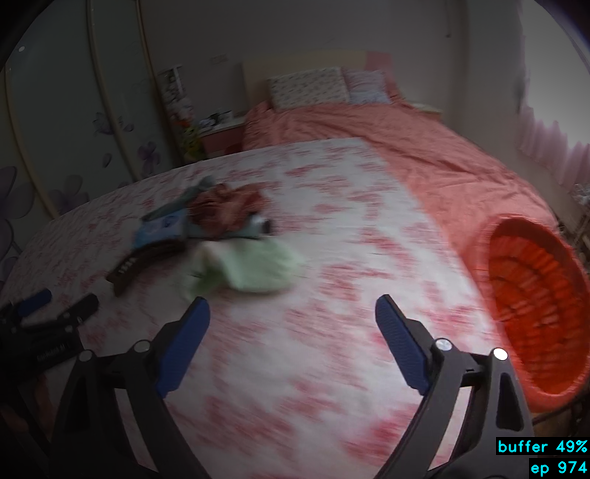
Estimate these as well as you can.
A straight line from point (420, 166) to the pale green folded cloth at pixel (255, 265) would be 36.4 in long.
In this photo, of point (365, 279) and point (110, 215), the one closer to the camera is point (365, 279).
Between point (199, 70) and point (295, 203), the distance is 87.9 in.
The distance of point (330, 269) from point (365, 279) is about 1.2 in.
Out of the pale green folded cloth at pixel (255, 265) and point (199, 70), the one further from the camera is point (199, 70).
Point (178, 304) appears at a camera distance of 7.1 in.
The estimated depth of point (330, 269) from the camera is 7.5 in.
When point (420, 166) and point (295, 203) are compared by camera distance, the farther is point (420, 166).
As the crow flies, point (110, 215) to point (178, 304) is 12.4 in.
